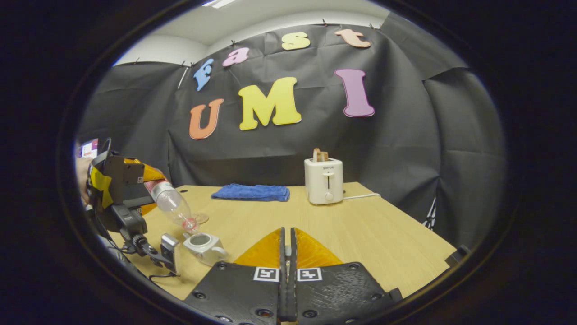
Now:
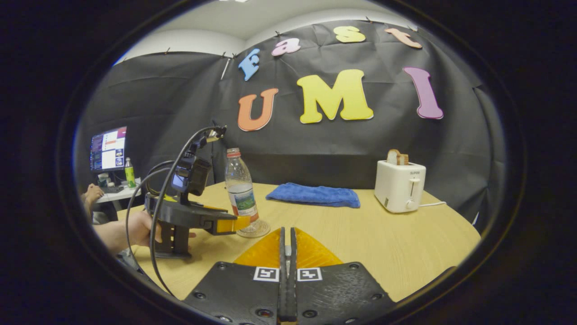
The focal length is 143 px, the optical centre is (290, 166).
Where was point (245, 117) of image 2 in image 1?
[195, 126]
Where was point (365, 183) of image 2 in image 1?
[298, 180]
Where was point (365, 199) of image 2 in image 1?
[296, 194]
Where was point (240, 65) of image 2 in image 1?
[194, 75]
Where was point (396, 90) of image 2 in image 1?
[326, 93]
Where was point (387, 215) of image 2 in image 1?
[310, 207]
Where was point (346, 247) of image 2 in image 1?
[261, 231]
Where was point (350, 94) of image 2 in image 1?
[281, 101]
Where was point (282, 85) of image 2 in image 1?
[227, 95]
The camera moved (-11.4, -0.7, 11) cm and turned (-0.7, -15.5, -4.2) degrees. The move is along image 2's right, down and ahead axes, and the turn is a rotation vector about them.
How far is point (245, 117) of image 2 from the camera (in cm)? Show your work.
In image 1: (195, 126)
Lens distortion: too large to triangulate
Depth by eye ≈ 88.8 cm
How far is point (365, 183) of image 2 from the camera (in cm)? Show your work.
In image 1: (298, 180)
Lens distortion: too large to triangulate
Depth by eye ≈ 60.1 cm
